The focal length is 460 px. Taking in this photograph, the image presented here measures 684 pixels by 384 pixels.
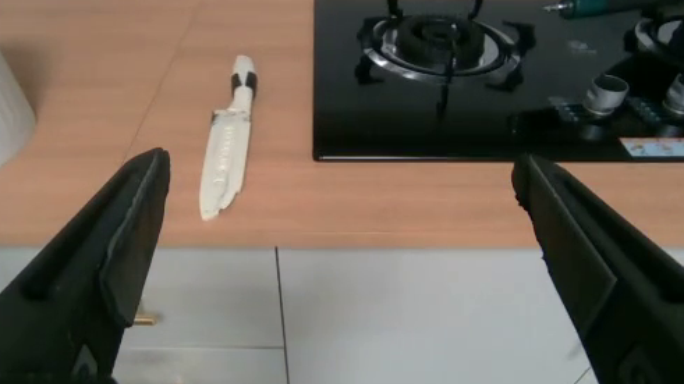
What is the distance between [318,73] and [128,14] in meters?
0.334

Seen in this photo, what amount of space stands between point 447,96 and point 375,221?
19.8 cm

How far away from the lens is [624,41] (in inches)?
24.37

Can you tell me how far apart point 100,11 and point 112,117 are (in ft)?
0.921

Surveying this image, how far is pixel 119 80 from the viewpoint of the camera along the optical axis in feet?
1.753

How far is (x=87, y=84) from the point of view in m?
0.524

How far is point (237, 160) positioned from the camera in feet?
1.417

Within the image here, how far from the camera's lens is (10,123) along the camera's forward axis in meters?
0.420

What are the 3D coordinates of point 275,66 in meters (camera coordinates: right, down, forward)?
(-0.085, -0.159, 0.560)

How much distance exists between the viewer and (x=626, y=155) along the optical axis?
47.4cm

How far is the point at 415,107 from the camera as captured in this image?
50.7 centimetres

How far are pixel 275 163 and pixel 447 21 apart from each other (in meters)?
0.329

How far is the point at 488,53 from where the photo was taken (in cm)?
58.5

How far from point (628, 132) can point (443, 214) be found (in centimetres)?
24.2

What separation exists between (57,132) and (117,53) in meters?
0.163

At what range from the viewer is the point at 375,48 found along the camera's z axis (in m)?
0.588

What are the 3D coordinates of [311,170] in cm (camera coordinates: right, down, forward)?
(-3.1, -2.2, 44.2)

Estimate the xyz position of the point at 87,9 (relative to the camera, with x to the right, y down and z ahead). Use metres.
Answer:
(-0.392, -0.282, 0.659)
